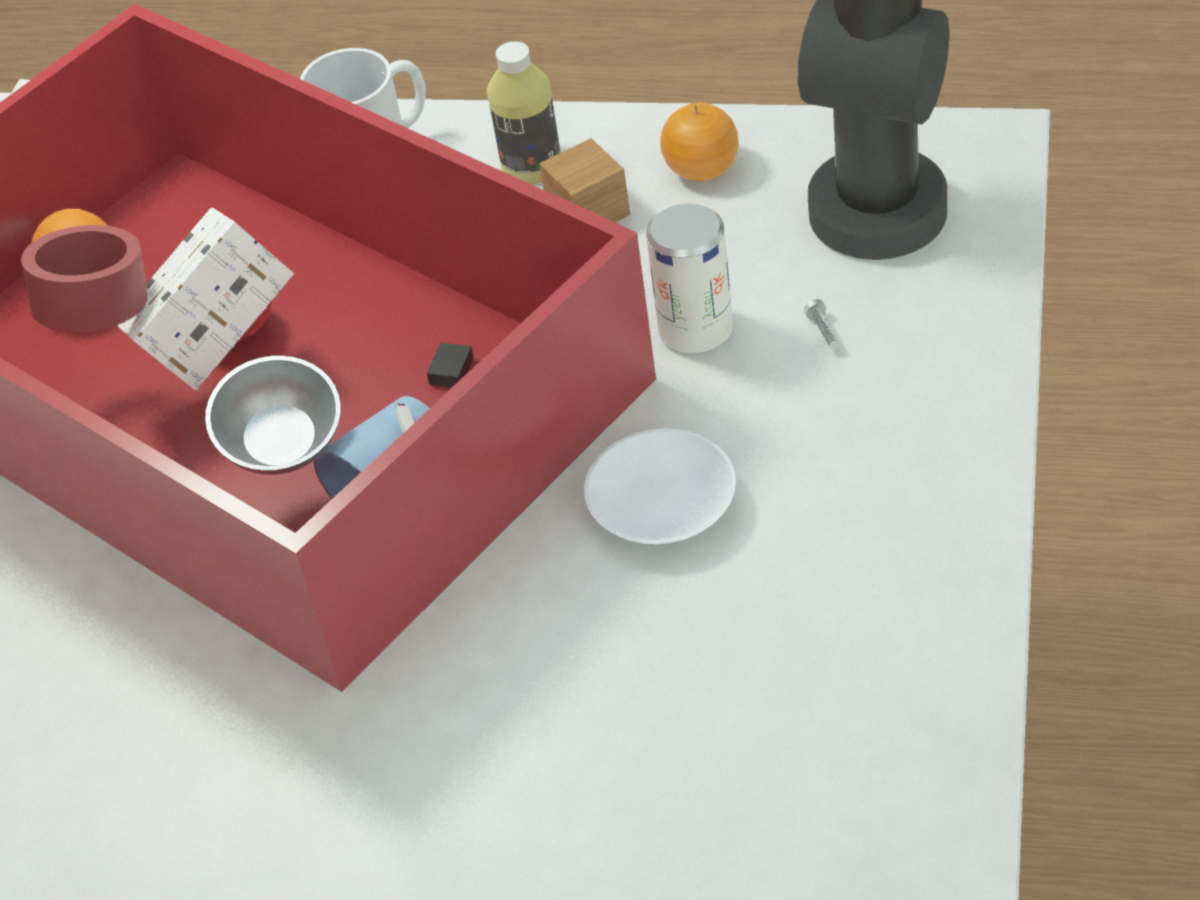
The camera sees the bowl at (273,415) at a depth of 6.0 feet.
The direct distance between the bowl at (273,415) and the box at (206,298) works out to 0.4 feet.
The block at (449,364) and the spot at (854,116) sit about 1.3 feet from each other.
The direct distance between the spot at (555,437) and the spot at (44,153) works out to 1.9 feet.
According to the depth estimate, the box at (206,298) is 6.1 feet from the camera.
